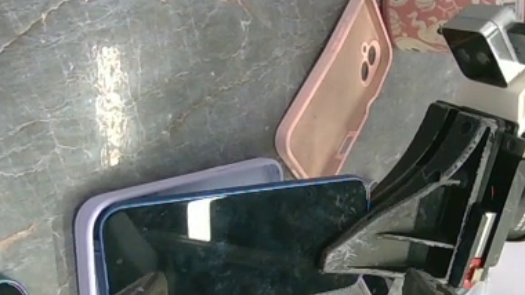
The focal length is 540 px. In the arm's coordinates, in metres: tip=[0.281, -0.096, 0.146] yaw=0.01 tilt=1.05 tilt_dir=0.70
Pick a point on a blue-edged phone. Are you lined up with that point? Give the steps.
Blue-edged phone: pixel (234, 250)
Where the gripper would land if it went straight down: (21, 200)
Offset right in the image: about 0.085 m
Offset up in the image: about -0.040 m
Image right, in the arm's axes = (cos(yaw), sin(yaw)) = (cos(0.01), sin(0.01)) = (1.000, 0.010)
Image up, in the arm's axes = (-sin(yaw), cos(yaw)) = (-0.010, 1.000)
Move = offset right * image right + offset up * image up = 0.085 * (1.000, 0.010) + (-0.040) * (-0.010, 1.000) = (0.085, -0.039) m
New position = tip + move = (0.281, -0.096) + (0.085, -0.039) = (0.366, -0.135) m
Length of the move = sqrt(0.085^2 + (-0.039)^2) = 0.094 m
Lined up (within 0.02 m)? 0.094 >= 0.02, so no
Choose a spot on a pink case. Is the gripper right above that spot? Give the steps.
Pink case: pixel (326, 117)
Where the gripper would land if it went straight down: (21, 200)
Offset right in the image: about 0.237 m
Offset up in the image: about 0.011 m
Image right, in the arm's axes = (cos(yaw), sin(yaw)) = (cos(0.01), sin(0.01)) = (1.000, 0.010)
Image up, in the arm's axes = (-sin(yaw), cos(yaw)) = (-0.010, 1.000)
Move = offset right * image right + offset up * image up = 0.237 * (1.000, 0.010) + 0.011 * (-0.010, 1.000) = (0.237, 0.013) m
New position = tip + move = (0.281, -0.096) + (0.237, 0.013) = (0.518, -0.083) m
Length of the move = sqrt(0.237^2 + 0.013^2) = 0.237 m
Lined up (within 0.02 m)? 0.237 >= 0.02, so no
